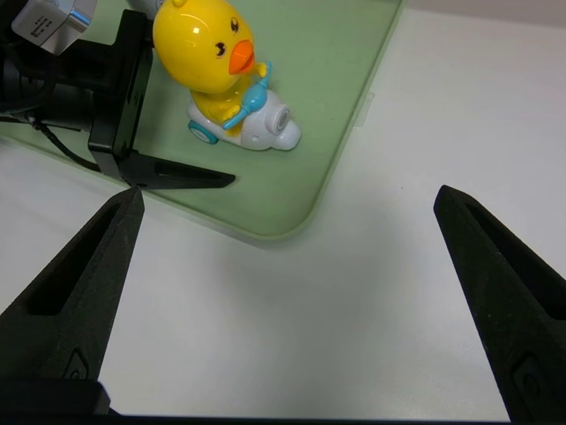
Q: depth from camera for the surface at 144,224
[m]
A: 0.294 metres or so.
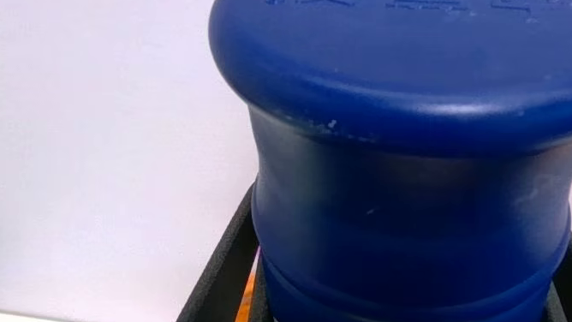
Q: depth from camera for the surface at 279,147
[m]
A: 0.063 metres or so.
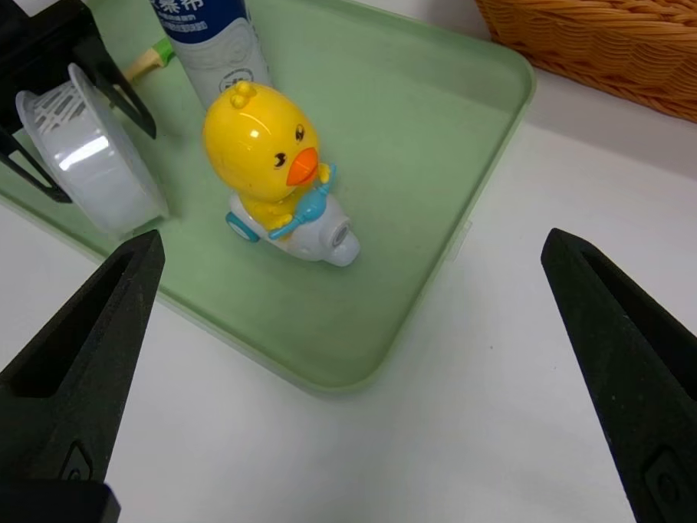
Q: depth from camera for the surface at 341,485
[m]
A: 0.267 metres or so.
